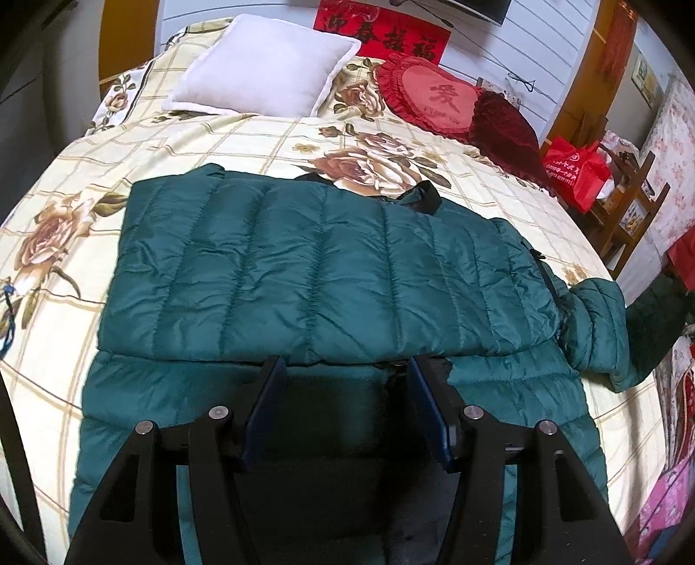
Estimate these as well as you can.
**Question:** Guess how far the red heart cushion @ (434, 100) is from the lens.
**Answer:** 72.8 cm

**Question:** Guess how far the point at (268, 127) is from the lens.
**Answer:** 43.7 cm

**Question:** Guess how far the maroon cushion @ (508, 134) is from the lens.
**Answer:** 80.9 cm

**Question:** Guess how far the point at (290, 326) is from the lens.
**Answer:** 14.9 cm

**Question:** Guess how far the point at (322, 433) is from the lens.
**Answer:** 13.2 cm

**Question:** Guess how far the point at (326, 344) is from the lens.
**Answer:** 15.0 cm

